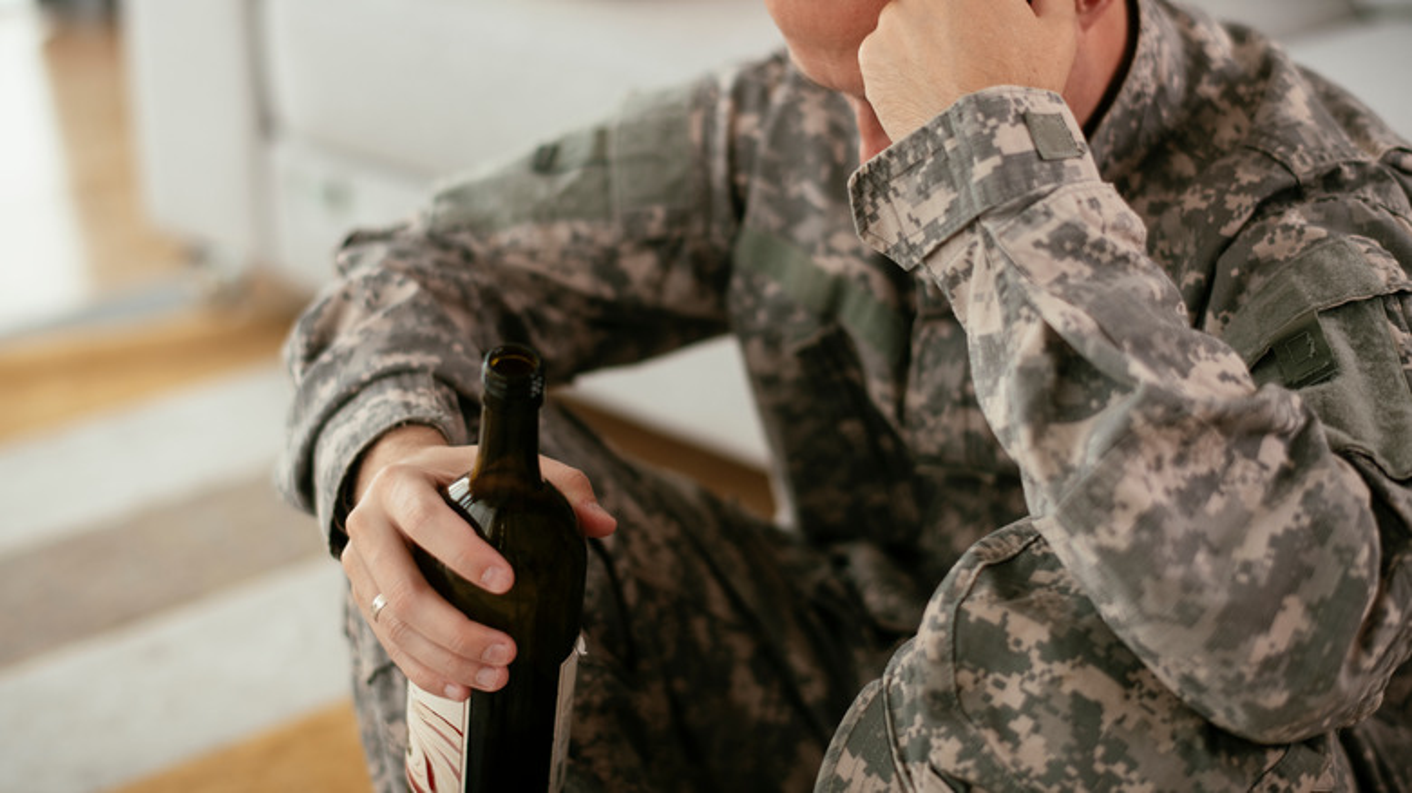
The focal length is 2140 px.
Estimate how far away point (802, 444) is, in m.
1.67
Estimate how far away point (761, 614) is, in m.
1.54
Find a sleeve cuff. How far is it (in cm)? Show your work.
Location: (967, 169)
Opposite edges: (855, 223), (1074, 118)
Apparent size = √((1074 - 855)² + (223 - 118)²) = 243 px
True size ≈ 14.0 cm
Distance = focal length × true size / apparent size = 2140 × 14.0 / 243 = 123.3 cm
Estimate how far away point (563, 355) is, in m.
1.63
